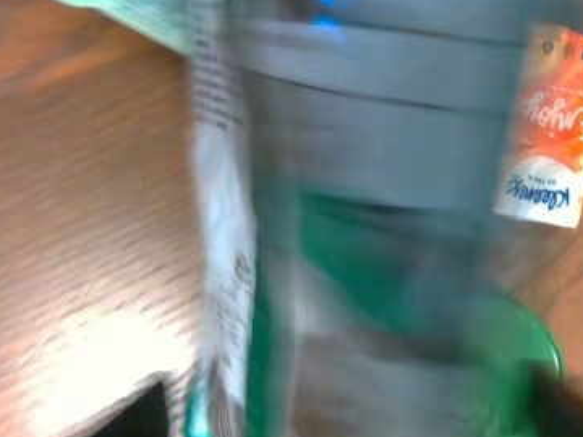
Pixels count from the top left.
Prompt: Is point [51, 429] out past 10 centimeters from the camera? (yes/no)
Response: Yes

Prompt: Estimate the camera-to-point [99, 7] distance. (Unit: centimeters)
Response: Around 16.8 centimeters

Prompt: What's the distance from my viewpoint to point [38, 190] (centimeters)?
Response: Around 18.8 centimeters

